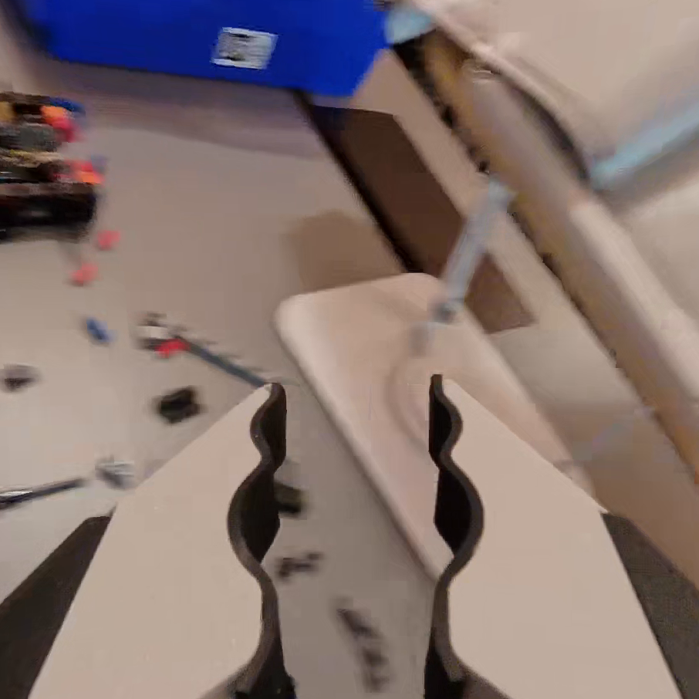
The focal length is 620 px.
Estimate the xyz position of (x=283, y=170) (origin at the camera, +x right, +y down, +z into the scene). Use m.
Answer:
(-0.049, -0.129, 0.506)

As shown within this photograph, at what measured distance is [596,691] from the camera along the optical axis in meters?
0.06

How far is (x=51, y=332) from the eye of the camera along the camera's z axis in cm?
32.9

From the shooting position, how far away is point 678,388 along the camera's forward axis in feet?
0.81

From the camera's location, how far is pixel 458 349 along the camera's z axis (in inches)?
18.21

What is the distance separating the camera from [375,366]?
0.42 m

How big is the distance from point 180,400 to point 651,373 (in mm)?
228

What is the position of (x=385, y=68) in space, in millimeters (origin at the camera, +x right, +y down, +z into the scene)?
(39, -277, 695)

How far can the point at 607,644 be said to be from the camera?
2.67 inches

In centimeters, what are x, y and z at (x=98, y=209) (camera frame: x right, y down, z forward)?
(-15.0, -7.8, 39.5)

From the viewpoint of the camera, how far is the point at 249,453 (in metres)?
0.10

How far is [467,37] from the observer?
0.32 metres

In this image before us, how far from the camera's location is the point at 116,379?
32.9 centimetres
